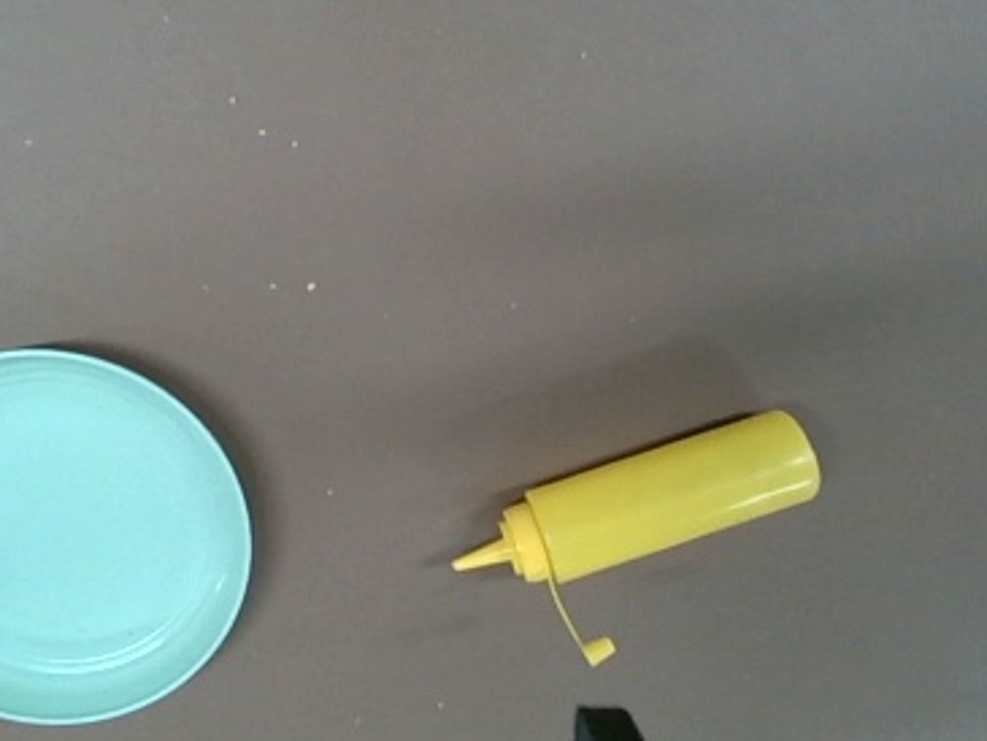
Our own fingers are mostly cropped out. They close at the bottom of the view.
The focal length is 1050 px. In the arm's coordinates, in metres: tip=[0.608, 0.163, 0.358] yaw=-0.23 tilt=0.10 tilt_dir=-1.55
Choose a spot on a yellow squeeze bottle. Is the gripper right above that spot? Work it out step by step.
Yellow squeeze bottle: pixel (590, 520)
Going straight down, the gripper lands at: (300, 316)
Offset right in the image ≈ 0.138 m
Offset up in the image ≈ -0.094 m
Image right, in the arm's axes = (cos(yaw), sin(yaw)) = (cos(-0.23), sin(-0.23)) = (0.974, -0.228)
Image up, in the arm's axes = (-sin(yaw), cos(yaw)) = (0.228, 0.974)
Move = offset right * image right + offset up * image up = 0.138 * (0.974, -0.228) + (-0.094) * (0.228, 0.974) = (0.113, -0.123) m
Goal = tip + move = (0.608, 0.163) + (0.113, -0.123) = (0.721, 0.040) m
Distance to move = sqrt(0.113^2 + (-0.123)^2) = 0.167 m
Lined up (within 0.02 m)? 0.167 >= 0.02, so no
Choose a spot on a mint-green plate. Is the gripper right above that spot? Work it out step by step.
Mint-green plate: pixel (44, 517)
Going straight down, the gripper lands at: (300, 316)
Offset right in the image ≈ -0.131 m
Offset up in the image ≈ -0.102 m
Image right, in the arm's axes = (cos(yaw), sin(yaw)) = (cos(-0.23), sin(-0.23)) = (0.974, -0.228)
Image up, in the arm's axes = (-sin(yaw), cos(yaw)) = (0.228, 0.974)
Move = offset right * image right + offset up * image up = -0.131 * (0.974, -0.228) + (-0.102) * (0.228, 0.974) = (-0.151, -0.069) m
Goal = tip + move = (0.608, 0.163) + (-0.151, -0.069) = (0.457, 0.094) m
Distance to move = sqrt((-0.151)^2 + (-0.069)^2) = 0.166 m
Lined up (within 0.02 m)? 0.166 >= 0.02, so no
